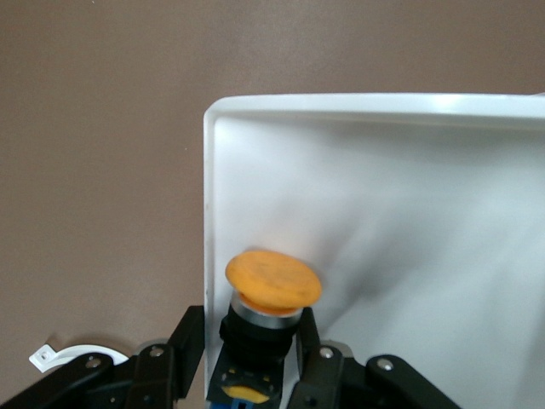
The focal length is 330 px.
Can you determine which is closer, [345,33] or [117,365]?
[117,365]

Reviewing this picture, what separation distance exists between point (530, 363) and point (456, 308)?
45 mm

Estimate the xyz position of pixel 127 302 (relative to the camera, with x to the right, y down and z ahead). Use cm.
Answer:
(-18.1, 11.9, 40.2)

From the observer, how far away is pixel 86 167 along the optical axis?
36.6 cm

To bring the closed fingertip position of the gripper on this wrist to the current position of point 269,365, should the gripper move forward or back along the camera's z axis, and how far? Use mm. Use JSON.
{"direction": "back", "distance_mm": 32}

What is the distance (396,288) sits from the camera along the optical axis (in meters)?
0.16

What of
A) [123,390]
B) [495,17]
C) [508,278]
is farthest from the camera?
[495,17]

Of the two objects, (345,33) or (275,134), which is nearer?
(275,134)

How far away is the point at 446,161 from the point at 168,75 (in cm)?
29.7

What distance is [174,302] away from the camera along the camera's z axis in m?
0.40

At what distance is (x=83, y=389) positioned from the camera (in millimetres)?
98

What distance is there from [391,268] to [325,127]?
7.3 cm

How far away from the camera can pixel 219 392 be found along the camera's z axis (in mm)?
128

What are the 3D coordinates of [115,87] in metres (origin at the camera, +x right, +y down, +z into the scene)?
(-0.168, -0.125, 0.344)

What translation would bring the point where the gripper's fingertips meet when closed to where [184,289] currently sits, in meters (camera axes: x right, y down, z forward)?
(-0.097, 0.040, 0.230)

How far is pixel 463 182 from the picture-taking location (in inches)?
5.35

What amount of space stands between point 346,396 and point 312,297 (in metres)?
0.04

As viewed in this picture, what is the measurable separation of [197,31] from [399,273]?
0.987ft

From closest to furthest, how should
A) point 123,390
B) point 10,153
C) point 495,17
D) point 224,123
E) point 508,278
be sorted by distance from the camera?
1. point 123,390
2. point 224,123
3. point 508,278
4. point 495,17
5. point 10,153

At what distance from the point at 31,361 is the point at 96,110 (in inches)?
12.82

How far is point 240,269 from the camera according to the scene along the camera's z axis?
0.13m

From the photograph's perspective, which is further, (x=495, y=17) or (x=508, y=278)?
(x=495, y=17)

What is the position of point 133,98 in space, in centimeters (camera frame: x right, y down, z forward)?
(-14.9, -11.3, 34.6)

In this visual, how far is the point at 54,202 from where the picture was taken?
14.89 inches

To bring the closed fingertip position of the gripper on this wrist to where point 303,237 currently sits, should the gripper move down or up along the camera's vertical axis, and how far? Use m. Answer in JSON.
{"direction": "up", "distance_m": 0.046}

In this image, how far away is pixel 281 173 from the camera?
0.449 feet

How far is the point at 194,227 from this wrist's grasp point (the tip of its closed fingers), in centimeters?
22.9
